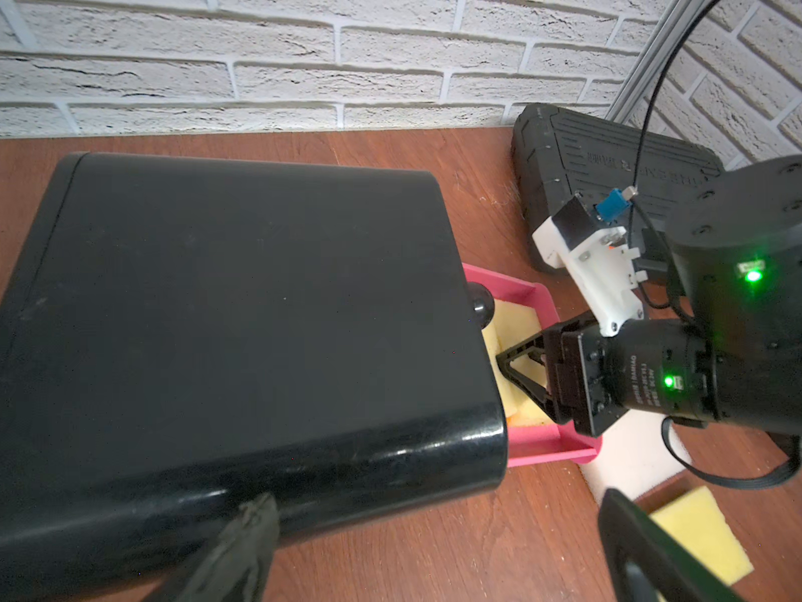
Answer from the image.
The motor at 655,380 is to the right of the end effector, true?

yes

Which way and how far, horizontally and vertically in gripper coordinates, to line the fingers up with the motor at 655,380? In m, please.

right by 0.133 m, down by 0.043 m

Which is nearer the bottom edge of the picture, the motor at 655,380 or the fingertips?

the fingertips

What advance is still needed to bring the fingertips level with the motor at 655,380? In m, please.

0.107 m

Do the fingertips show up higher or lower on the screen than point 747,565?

higher

